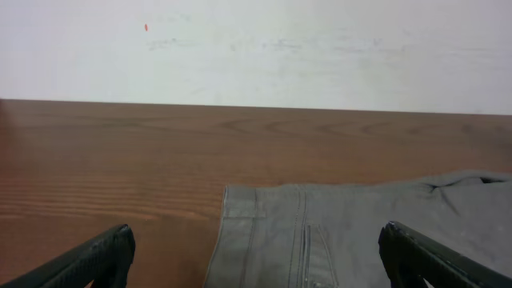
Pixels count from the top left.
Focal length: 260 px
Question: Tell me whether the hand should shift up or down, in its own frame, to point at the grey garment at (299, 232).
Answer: Down

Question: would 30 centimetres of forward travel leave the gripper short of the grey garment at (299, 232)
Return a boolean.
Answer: False

